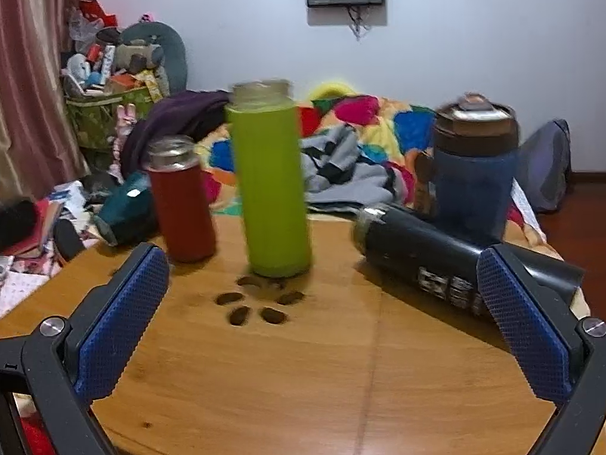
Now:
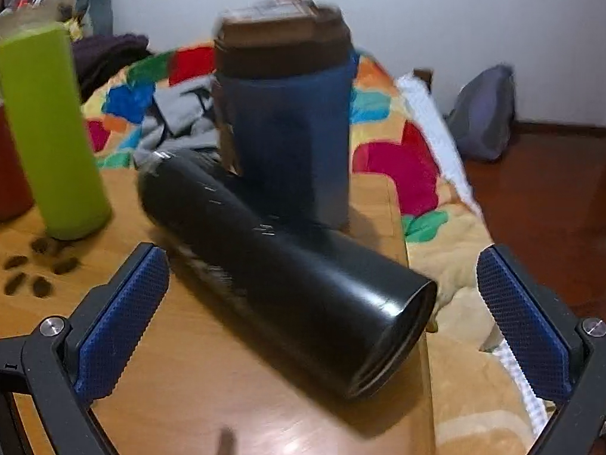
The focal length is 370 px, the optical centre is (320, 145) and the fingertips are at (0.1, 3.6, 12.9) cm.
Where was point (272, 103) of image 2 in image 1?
[483, 173]
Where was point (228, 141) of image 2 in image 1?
[425, 197]
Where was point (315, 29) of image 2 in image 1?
[510, 125]
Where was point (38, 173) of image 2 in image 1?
[261, 223]
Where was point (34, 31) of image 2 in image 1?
[276, 104]
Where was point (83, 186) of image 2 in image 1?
[301, 231]
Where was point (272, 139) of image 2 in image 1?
[473, 195]
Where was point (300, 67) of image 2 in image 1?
[501, 150]
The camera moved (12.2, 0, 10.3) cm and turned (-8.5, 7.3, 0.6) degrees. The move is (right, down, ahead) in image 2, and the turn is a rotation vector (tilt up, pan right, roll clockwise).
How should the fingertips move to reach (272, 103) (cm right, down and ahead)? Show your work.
Match in image 1: (483, 173)
Lens distortion: too large to triangulate
Depth ≈ 19.5 cm
Right of the camera = (x - centre x) · depth / focal length = (272 - 320) · 19.5 / 370 = -2.5 cm
Down from the camera = (y - centre y) · depth / focal length = (103 - 145) · 19.5 / 370 = -2.2 cm
From the fingertips = (right, down, depth) - fingertips = (-2.5, -2.2, 19.5) - (0.1, 3.6, 12.9) = (-2.6, -5.8, 6.6) cm
Is that point where the fingertips would close? no
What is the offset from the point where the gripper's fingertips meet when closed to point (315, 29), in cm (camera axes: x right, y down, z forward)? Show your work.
Match in image 1: (510, 125)
Lens distortion: too large to triangulate
Depth ≈ 18.3 cm
Right of the camera ≈ -0.3 cm
Down from the camera ≈ -5.9 cm
From the fingertips = (right, down, depth) - fingertips = (-0.3, -5.9, 18.3) - (0.1, 3.6, 12.9) = (-0.4, -9.5, 5.4) cm
Is that point where the fingertips would close? no
